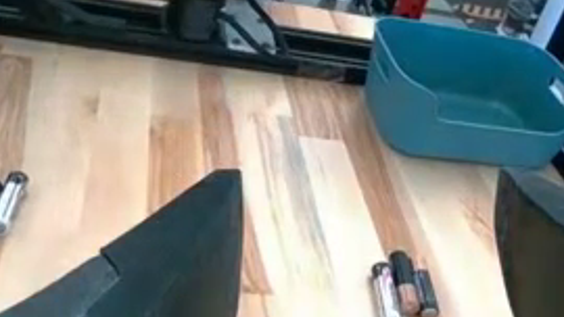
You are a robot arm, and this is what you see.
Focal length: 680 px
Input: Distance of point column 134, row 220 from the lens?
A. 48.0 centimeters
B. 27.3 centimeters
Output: A
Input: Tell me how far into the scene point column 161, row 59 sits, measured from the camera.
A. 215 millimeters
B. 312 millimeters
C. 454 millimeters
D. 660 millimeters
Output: D
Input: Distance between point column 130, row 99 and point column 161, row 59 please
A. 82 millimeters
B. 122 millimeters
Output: A
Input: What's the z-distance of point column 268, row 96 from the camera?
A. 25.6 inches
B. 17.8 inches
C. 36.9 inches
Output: A
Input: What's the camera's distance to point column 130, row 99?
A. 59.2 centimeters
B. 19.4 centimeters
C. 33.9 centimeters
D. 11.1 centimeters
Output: A
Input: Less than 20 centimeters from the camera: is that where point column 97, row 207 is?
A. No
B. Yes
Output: A
